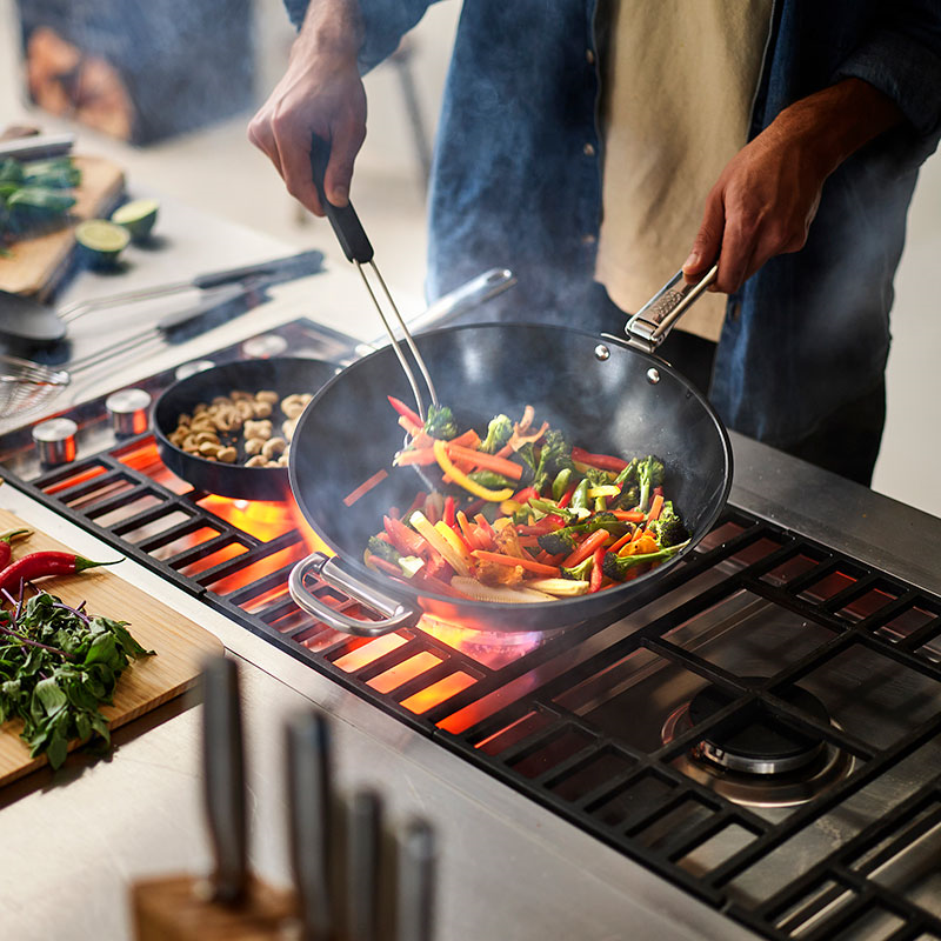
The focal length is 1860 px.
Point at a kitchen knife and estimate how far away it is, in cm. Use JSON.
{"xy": [224, 779], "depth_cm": 83.1}
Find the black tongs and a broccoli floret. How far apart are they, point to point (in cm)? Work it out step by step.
Black tongs: at (365, 257), depth ~ 130.9 cm
Broccoli floret: at (632, 561), depth ~ 121.8 cm
Difference in the image plane ~ 27.7 cm
Depth difference = 130.9 - 121.8 = 9.1 cm
Total distance = sqrt(difference in the image plane**2 + depth difference**2) = sqrt(27.7**2 + 9.1**2) = 29.2 cm
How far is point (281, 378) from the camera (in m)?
1.445
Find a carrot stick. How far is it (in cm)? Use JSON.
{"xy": [516, 562], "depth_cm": 123.1}
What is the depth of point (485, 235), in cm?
166.3
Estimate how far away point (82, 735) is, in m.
1.093
